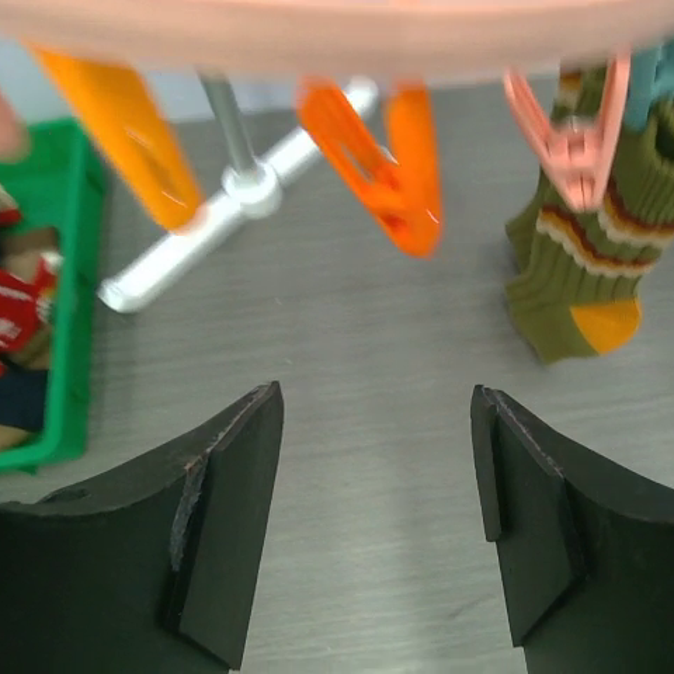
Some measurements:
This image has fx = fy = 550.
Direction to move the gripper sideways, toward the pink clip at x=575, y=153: right.
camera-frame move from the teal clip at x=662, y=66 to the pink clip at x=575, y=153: 1.7 in to the left, 1.7 in down and 0.7 in back
